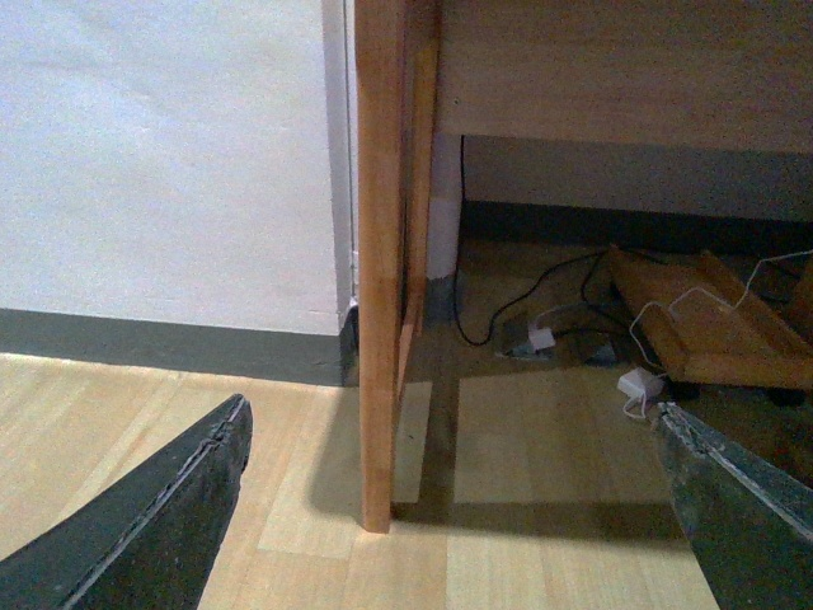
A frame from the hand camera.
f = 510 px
1. Test item: indicate whether the desk leg at (379, 254) is located left or right of the gripper. Reply in plain English.
Left, no doubt.
2. how far forward along the approach axis is the desk leg at (379, 254) relative to the finger tips
Reply in plain English.
The desk leg at (379, 254): 355 mm.
